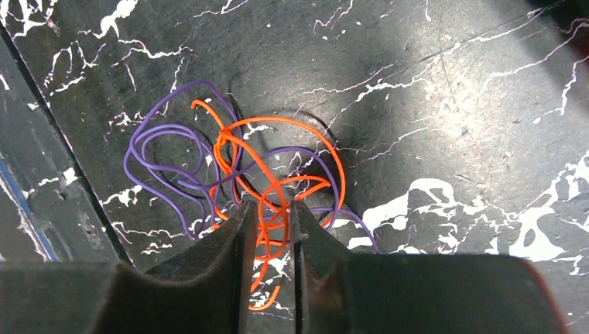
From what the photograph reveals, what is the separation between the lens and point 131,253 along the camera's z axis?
0.775 feet

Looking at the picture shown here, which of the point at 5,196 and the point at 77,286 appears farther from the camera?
the point at 5,196

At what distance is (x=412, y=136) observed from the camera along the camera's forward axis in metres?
0.16

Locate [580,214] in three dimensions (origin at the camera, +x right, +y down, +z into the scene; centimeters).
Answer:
(13.0, 2.1, 15.2)

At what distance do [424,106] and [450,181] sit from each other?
39 millimetres

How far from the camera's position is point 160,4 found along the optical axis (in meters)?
0.18

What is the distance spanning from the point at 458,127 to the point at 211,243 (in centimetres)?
12.5

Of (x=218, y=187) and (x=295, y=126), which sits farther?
(x=218, y=187)

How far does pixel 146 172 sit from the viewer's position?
0.21 metres

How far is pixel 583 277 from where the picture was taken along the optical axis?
0.522ft

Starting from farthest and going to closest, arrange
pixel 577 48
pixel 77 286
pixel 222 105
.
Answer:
pixel 222 105 > pixel 577 48 > pixel 77 286

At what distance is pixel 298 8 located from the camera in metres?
0.16

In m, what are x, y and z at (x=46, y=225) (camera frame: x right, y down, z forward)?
(-0.194, 0.045, 0.256)

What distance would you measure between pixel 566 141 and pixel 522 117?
0.068 feet

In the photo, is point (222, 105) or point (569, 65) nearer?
point (569, 65)

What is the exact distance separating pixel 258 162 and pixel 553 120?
14.0cm

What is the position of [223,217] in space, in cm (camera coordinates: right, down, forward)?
(-4.4, 3.1, 20.4)

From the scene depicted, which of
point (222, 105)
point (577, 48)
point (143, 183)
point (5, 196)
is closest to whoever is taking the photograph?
point (577, 48)

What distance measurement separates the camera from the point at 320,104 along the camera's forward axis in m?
0.17

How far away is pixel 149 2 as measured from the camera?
0.18 m

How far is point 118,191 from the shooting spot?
224mm

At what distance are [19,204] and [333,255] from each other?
0.28 m
